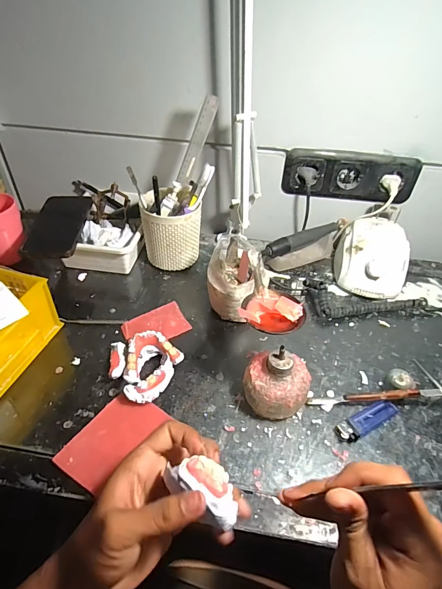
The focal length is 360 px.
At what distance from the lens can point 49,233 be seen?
586 millimetres

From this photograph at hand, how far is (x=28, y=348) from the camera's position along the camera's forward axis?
0.45 m

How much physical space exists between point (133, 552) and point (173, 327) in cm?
28.9

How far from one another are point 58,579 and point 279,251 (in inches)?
19.41

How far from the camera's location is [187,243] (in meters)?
0.57

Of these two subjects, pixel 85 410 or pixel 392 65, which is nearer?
pixel 85 410

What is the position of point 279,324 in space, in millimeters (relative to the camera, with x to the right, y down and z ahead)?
(65, 34, 399)

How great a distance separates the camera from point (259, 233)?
0.71 m

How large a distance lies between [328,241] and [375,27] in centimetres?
54.0

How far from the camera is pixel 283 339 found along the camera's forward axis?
19.79 inches

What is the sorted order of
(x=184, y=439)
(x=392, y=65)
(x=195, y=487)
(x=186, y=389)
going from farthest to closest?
1. (x=392, y=65)
2. (x=186, y=389)
3. (x=184, y=439)
4. (x=195, y=487)

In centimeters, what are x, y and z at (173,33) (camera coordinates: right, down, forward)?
(-6.8, -37.3, 50.8)

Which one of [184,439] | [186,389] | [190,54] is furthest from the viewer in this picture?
[190,54]

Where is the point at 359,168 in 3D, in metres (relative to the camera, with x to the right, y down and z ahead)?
(0.231, -0.211, 0.594)

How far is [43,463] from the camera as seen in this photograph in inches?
14.53

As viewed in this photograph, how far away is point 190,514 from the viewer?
0.26m

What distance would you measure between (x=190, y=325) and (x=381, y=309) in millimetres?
291

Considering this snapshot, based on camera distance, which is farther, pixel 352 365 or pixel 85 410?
pixel 352 365

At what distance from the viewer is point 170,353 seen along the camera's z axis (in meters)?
0.45

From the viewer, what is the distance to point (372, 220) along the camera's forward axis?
0.60m

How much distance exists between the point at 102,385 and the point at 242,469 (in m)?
0.19

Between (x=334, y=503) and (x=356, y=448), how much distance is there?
189 mm

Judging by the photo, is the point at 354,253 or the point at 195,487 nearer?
the point at 195,487
